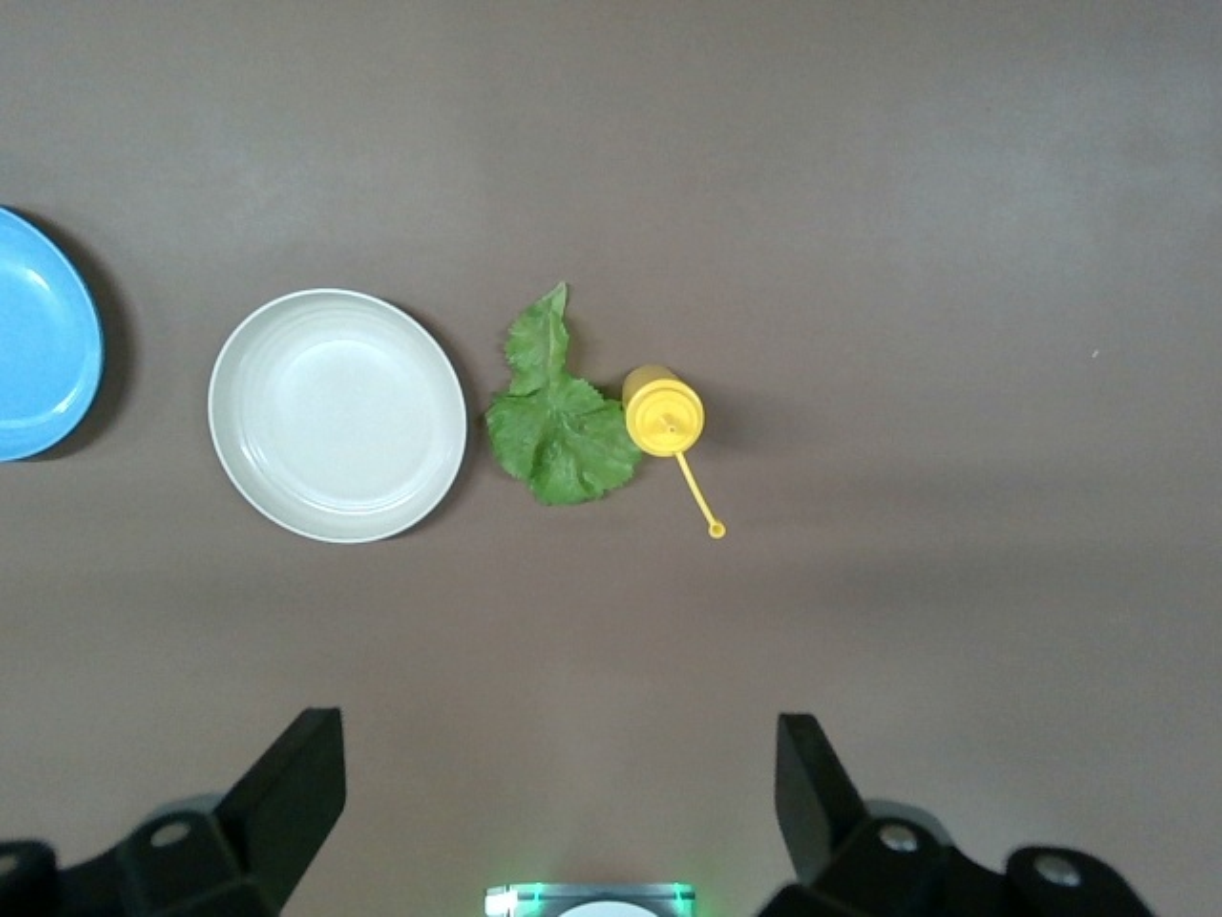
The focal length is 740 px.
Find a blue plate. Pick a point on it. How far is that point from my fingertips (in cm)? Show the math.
Where the fingertips would meet: at (567, 730), depth ≈ 16.4 cm
Blue plate: at (39, 335), depth ≈ 56.7 cm
Ahead = object depth - fingertip depth = 56.7 - 16.4 = 40.3 cm
Right of the fingertips ≈ -43.6 cm
Down from the fingertips ≈ -15.8 cm
Distance = sqrt(ahead^2 + right^2 + down^2) = sqrt(40.3^2 + (-43.6)^2 + (-15.8)^2) = 61.4 cm
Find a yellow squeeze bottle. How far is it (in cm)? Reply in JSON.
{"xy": [663, 411], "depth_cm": 44.6}
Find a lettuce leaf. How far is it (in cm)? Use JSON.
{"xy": [554, 411], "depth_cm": 57.6}
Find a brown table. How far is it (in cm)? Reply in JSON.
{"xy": [915, 230], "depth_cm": 56.1}
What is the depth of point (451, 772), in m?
0.660
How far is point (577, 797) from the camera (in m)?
0.666
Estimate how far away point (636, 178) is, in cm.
55.3
